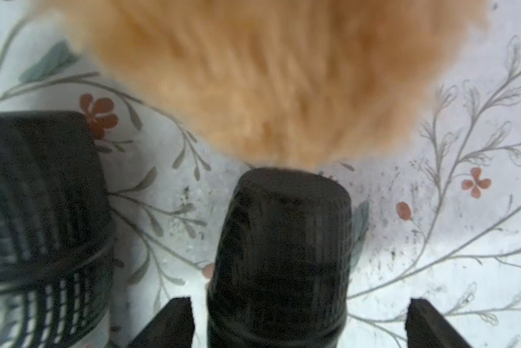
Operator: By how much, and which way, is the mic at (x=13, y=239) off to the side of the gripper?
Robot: About 2.8 inches left.
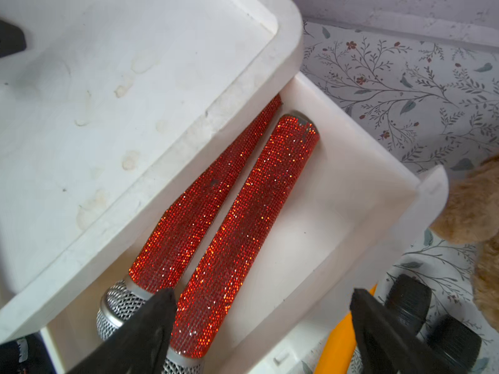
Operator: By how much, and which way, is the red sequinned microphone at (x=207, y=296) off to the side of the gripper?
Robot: About 1.5 inches left.
